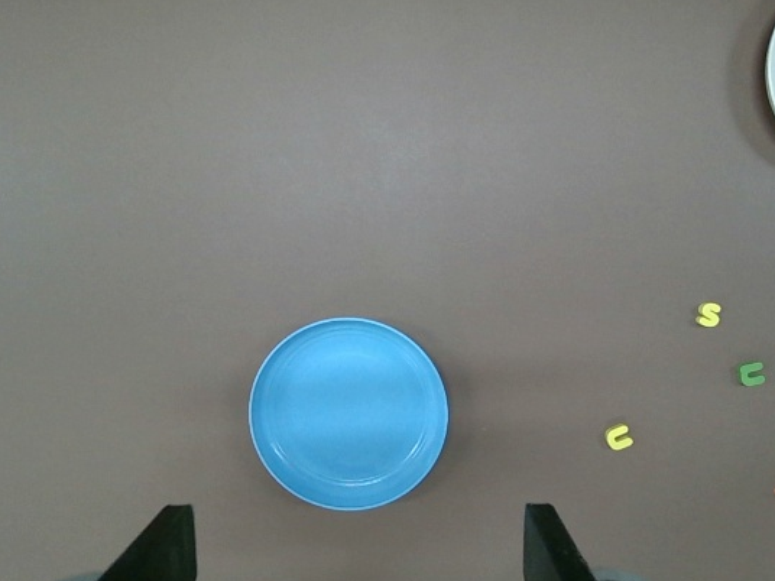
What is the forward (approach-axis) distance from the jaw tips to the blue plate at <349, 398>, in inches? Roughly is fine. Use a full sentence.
Along the gripper's pointing direction, the blue plate at <349, 398> lies ahead of the fingertips by 16 inches.
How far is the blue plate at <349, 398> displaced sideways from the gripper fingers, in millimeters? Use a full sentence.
The arm's lateral step to align the jaws with the blue plate at <349, 398> is 39 millimeters left.
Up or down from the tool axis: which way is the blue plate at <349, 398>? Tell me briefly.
It's down.
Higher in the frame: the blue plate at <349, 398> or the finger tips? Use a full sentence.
In the frame, the blue plate at <349, 398> appears higher than the finger tips.
